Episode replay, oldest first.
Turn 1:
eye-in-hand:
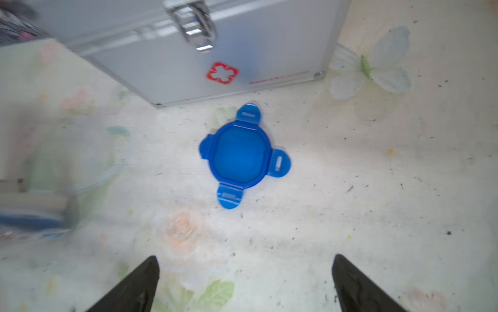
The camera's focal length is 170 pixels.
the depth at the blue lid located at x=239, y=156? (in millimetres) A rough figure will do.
From where the picture was taken, the blue lid located at x=239, y=156 is about 237 mm away.

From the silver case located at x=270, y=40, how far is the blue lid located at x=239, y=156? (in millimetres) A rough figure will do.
The straight-line distance between the silver case located at x=270, y=40 and the blue lid located at x=239, y=156 is 127 mm.

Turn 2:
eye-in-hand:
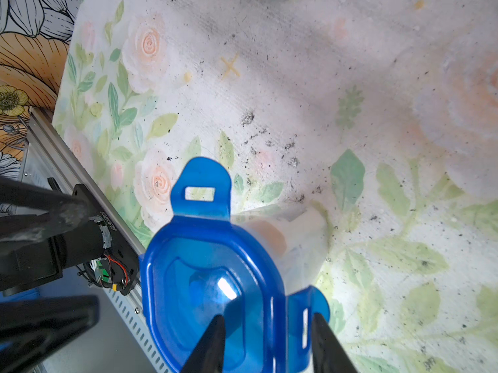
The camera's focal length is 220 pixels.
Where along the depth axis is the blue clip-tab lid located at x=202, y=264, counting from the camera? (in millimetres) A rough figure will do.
The distance from the camera to the blue clip-tab lid located at x=202, y=264 comes out to 113 mm.

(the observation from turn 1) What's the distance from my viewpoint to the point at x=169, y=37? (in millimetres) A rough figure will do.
Relative to the camera, the point at x=169, y=37 sits at a depth of 160 mm.

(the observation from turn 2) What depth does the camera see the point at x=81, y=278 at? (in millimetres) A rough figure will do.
Relative to the camera, the point at x=81, y=278 sits at a depth of 460 mm.

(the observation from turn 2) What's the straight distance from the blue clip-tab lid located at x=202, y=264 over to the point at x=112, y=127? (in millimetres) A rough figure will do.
As the crow flies, the blue clip-tab lid located at x=202, y=264 to the point at x=112, y=127 is 347 mm.

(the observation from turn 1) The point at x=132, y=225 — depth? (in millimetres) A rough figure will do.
The z-distance from the camera to the point at x=132, y=225 is 266 mm.

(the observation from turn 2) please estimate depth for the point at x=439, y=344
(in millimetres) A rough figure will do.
Seen from the camera, the point at x=439, y=344 lies at a depth of 177 mm.

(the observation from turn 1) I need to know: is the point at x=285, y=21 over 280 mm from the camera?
no

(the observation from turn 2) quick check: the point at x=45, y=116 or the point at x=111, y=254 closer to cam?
Looking at the point at x=45, y=116 and the point at x=111, y=254, what sits nearer the lens is the point at x=111, y=254.

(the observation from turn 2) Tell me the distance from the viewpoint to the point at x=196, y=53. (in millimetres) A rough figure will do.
The image puts the point at x=196, y=53 at a depth of 284 mm.

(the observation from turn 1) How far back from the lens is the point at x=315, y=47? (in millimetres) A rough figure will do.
The depth at the point at x=315, y=47 is 182 mm.

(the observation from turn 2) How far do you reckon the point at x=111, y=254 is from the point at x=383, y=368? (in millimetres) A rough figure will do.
Measured in 3D, the distance from the point at x=111, y=254 to the point at x=383, y=368 is 403 mm.

